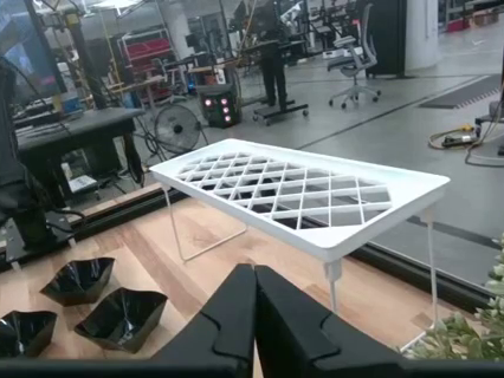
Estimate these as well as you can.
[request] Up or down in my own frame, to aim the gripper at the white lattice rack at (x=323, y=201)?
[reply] Down
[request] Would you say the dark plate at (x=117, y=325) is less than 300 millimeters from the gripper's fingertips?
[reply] No
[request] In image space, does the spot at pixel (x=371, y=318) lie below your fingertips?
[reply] Yes
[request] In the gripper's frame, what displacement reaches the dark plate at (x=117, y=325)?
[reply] Left: 131 millimeters / down: 234 millimeters / forward: 289 millimeters
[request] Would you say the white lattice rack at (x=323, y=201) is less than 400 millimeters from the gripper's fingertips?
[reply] Yes
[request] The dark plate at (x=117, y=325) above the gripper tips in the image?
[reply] No
